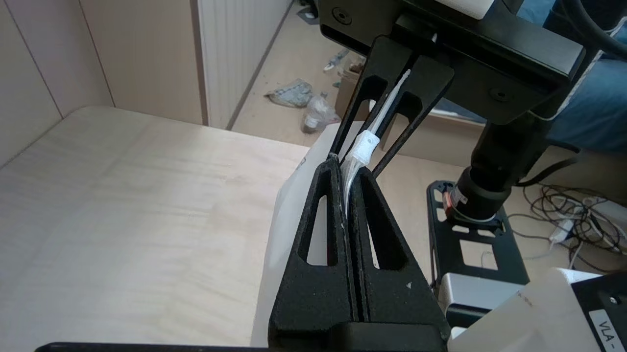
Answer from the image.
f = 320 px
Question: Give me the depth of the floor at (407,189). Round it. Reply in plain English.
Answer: That's 145 cm.

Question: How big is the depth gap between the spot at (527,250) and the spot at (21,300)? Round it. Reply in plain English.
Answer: Estimated 109 cm.

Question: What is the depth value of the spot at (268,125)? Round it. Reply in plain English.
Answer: Depth: 165 cm.

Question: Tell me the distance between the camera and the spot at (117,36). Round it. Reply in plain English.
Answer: Close to 36 cm.

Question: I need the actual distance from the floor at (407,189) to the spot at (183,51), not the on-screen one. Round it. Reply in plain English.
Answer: Around 124 cm, point to point.

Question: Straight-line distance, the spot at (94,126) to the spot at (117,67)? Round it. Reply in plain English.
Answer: It's about 8 cm.

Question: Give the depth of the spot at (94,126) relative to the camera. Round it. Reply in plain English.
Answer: That's 39 cm.

